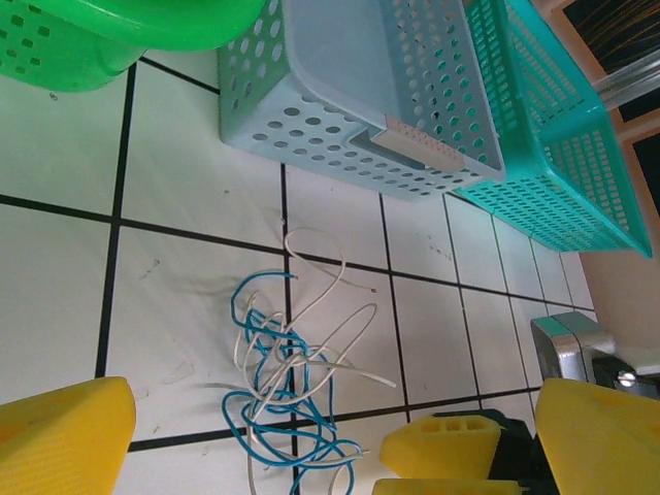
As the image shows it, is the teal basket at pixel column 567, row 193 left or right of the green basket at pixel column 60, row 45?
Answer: Right.
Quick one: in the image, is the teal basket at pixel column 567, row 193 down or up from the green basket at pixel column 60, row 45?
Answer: Down.
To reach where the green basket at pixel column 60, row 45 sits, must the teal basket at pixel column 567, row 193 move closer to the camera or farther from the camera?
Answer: Closer.
